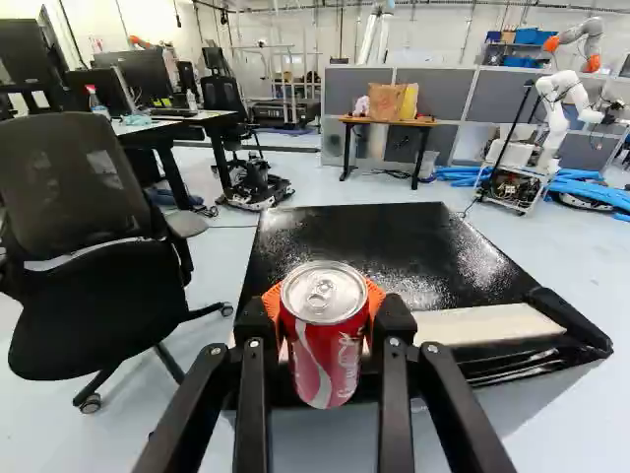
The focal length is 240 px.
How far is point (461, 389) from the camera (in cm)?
10.2
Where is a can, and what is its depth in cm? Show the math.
Pixel: (325, 310)
Opposite edges: (286, 335), (362, 335)
Apparent span = 362 - 286 = 76 px
True span ≈ 4.4 cm
Depth = focal length × true span / apparent span = 240 × 4.4 / 76 = 13.9 cm
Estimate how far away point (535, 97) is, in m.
2.35
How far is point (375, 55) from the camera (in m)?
2.94
